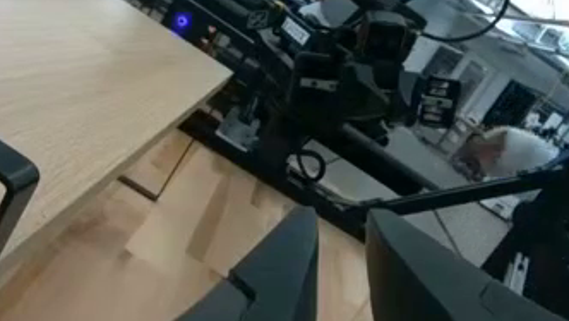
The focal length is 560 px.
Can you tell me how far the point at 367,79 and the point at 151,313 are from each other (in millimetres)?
366

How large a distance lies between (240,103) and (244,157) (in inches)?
3.53

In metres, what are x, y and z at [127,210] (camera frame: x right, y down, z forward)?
(-0.117, 0.037, 0.420)

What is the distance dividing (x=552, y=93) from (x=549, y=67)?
193 millimetres

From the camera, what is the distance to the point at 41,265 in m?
0.326

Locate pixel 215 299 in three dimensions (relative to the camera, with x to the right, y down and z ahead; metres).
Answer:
(-0.009, 0.017, 0.071)

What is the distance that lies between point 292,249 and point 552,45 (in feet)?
14.179

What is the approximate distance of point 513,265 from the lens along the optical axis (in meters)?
0.777

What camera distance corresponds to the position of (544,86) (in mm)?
3814

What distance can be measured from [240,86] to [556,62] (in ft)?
12.217

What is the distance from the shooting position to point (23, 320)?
11.27 inches

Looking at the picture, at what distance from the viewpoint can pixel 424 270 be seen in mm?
78

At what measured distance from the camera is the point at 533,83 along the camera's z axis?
383.5cm

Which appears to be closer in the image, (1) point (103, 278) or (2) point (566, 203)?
(1) point (103, 278)

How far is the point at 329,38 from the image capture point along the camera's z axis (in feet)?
2.036

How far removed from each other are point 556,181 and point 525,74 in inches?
135.77

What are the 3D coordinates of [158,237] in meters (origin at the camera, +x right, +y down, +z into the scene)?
(-0.093, 0.056, 0.414)

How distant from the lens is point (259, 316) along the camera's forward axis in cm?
6.5

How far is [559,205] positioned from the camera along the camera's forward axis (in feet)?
2.465
